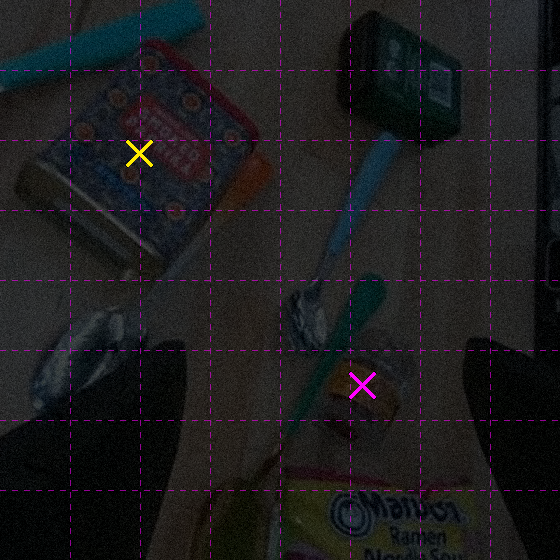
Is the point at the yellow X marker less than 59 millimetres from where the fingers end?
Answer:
No.
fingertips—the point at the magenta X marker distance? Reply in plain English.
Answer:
The point at the magenta X marker is 159 millimetres away.
